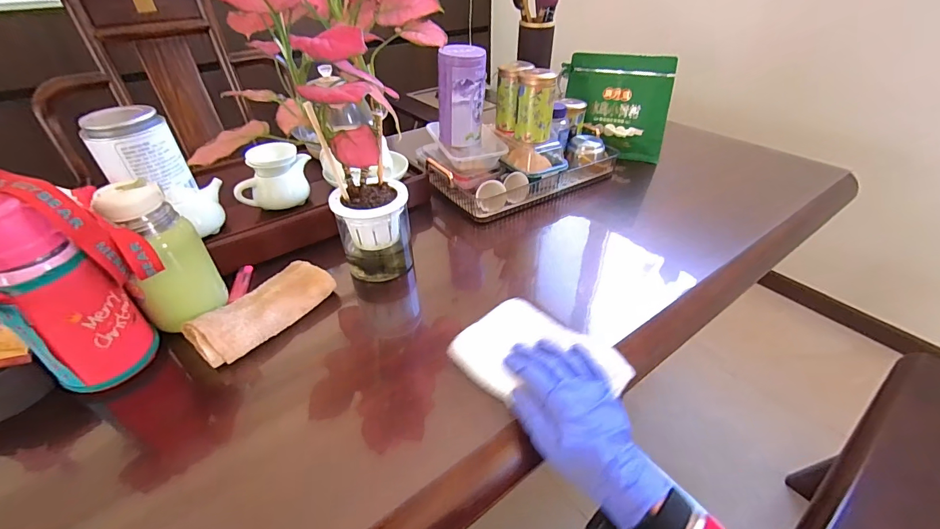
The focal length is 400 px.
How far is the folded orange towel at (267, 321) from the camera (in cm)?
52.3
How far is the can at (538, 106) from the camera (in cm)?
71.9
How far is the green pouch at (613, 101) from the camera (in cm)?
90.3
